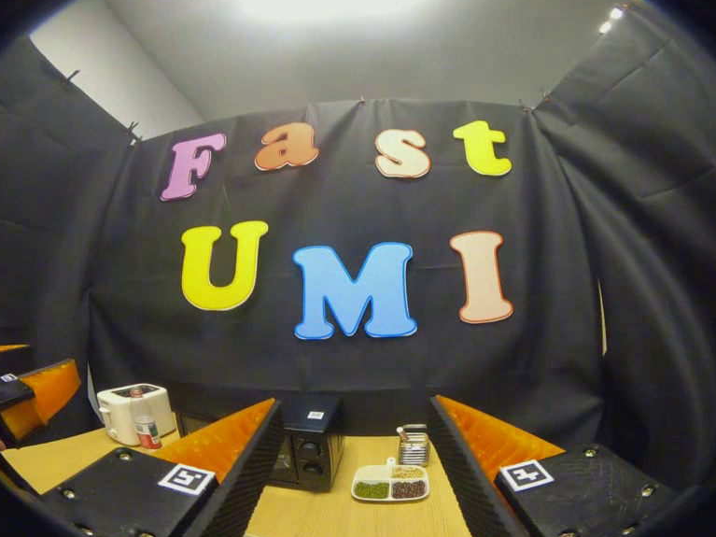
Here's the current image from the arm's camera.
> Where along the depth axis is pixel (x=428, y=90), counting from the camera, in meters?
2.289 m
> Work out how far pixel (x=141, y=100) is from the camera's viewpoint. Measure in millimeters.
1656 mm
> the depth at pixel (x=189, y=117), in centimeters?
230.9 cm
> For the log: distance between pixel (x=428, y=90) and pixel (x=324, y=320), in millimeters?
2644 mm
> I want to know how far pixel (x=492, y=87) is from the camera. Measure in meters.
2.101 m
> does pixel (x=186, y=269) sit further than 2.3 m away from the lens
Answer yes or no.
no
